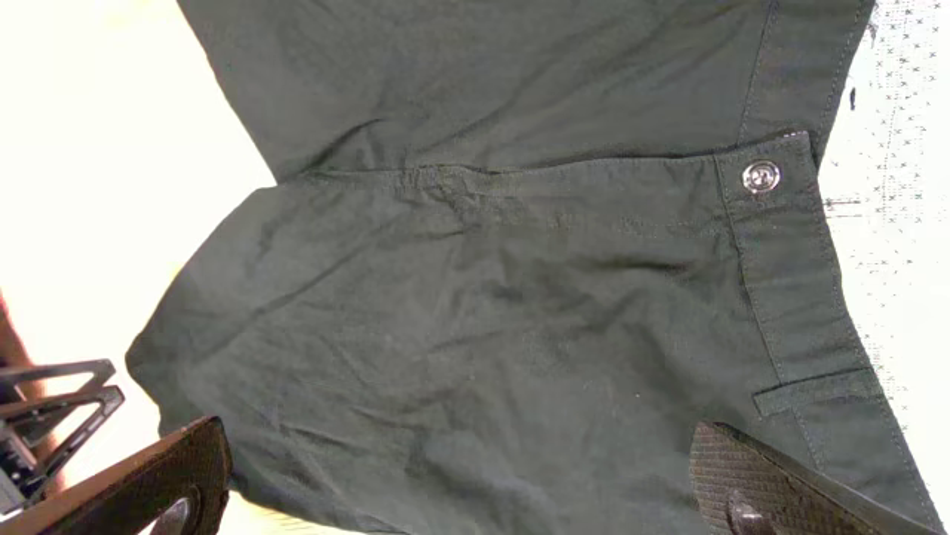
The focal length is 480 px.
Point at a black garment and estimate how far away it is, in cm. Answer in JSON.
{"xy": [460, 335], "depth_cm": 30.7}
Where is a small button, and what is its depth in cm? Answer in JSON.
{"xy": [763, 173], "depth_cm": 23.4}
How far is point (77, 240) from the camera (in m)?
0.44
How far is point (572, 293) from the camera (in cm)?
27.7
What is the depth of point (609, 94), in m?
0.26
